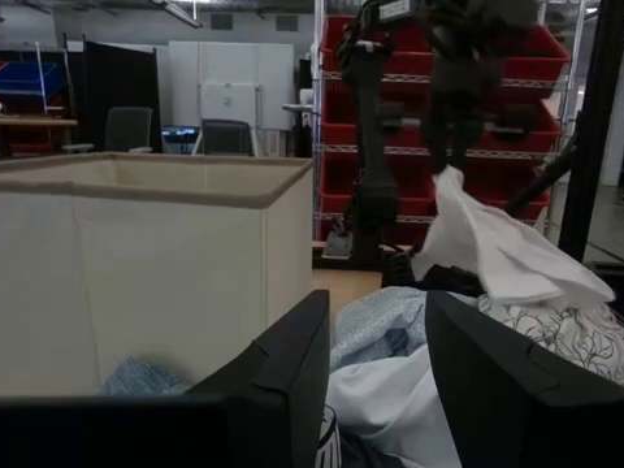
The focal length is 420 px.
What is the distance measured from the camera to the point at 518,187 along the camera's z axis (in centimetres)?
198.8

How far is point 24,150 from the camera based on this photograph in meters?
3.740

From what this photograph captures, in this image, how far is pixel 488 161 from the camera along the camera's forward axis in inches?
77.84

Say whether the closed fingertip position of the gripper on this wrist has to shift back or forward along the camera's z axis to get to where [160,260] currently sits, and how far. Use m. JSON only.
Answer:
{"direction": "forward", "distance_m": 0.199}

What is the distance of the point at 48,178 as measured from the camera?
46.7cm

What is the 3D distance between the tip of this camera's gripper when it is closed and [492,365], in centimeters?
4.1

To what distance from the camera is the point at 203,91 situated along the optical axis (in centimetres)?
479.1

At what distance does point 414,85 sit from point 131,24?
176.72 inches

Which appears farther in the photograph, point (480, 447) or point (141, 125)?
point (141, 125)

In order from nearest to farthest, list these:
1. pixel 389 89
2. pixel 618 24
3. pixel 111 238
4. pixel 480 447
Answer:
pixel 480 447
pixel 111 238
pixel 618 24
pixel 389 89

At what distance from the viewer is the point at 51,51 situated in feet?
16.598

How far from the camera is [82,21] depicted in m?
5.151

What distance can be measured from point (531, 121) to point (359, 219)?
0.349 metres

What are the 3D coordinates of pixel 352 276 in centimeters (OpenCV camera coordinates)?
(7.4, 7.5, 74.4)

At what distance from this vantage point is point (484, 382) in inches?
2.85

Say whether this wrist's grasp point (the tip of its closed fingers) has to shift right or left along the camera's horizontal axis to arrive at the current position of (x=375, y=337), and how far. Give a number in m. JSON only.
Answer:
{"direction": "right", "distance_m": 0.034}

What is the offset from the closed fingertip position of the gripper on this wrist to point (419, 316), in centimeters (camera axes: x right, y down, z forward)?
(7.5, 5.2, 25.4)

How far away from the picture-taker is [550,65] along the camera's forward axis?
5.957 feet

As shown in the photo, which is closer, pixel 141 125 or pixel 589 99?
pixel 589 99

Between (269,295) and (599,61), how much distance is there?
68.5 centimetres

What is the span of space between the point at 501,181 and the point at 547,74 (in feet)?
1.696

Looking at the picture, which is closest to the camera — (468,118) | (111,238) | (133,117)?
(111,238)

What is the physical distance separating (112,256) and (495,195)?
1.999 meters

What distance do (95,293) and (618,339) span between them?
48.1 cm

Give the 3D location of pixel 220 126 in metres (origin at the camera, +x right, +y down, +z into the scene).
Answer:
(-0.790, -0.933, 3.740)

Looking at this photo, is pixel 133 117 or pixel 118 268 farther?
pixel 133 117

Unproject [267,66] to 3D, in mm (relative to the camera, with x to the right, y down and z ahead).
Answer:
(-485, -1838, 4688)
